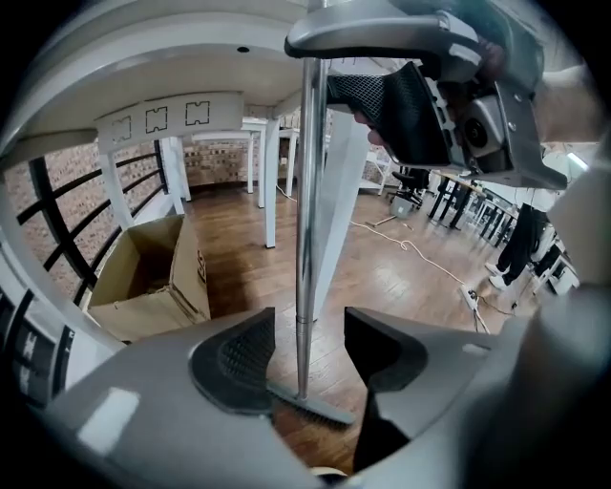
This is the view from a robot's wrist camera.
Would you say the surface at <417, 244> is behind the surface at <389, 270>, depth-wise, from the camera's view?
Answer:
Yep.
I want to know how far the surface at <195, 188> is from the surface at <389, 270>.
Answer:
Approx. 224.0 cm.
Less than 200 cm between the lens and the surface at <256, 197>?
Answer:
Yep.
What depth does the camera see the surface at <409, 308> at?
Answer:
Approx. 61.1 cm.
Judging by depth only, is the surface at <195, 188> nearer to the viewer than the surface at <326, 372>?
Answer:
Nope.
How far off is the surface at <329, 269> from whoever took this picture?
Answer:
Approx. 35.2 cm.
